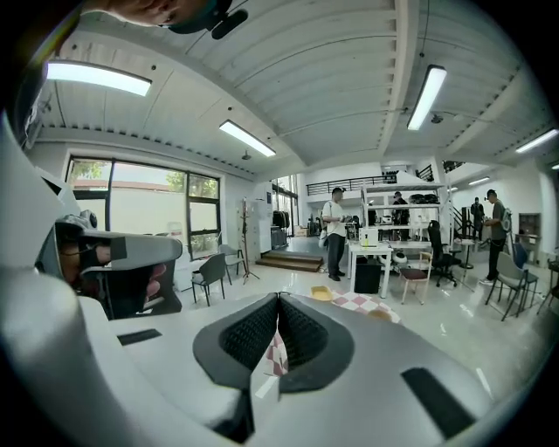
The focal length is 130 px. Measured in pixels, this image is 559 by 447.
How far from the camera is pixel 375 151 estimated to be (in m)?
2.621

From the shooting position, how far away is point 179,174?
2533 millimetres

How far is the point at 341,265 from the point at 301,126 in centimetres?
319.5

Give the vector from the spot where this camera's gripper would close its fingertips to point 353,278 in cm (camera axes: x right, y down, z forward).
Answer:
(106.5, 73.3, 155.9)

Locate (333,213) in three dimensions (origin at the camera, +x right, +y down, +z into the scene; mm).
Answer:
(989, -206, 2324)

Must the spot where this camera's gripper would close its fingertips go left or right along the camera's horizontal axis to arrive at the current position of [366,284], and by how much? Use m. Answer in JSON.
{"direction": "right", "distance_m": 1.336}

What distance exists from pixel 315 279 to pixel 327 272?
45.7 centimetres

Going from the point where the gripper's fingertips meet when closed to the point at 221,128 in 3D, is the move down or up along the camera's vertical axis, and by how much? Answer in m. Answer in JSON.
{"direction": "up", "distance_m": 1.359}

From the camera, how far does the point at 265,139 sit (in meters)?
2.371

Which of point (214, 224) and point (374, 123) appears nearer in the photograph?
point (374, 123)

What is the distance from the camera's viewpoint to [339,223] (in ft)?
7.561

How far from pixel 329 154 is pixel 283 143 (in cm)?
151.0

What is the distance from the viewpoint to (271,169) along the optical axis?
399.1cm

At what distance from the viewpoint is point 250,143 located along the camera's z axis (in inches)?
76.16

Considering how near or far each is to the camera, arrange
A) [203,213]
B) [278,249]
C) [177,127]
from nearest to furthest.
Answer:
[177,127] → [203,213] → [278,249]

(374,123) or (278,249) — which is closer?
(374,123)

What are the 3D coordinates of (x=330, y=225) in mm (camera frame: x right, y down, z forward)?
(950, 22, 2362)

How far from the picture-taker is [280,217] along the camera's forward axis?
542.2 cm

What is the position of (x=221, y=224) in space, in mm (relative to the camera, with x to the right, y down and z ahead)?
(-1608, 7, 3414)

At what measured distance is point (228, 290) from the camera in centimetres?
216.5

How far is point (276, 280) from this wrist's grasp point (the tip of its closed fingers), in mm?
2731

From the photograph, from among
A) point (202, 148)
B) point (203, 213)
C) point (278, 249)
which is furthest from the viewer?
point (278, 249)

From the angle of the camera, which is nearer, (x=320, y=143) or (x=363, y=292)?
(x=363, y=292)

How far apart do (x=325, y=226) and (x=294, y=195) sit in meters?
4.111

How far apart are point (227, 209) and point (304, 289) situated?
2.613 metres

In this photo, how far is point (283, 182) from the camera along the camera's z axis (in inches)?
233.30

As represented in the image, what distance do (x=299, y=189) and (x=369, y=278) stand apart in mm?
5388
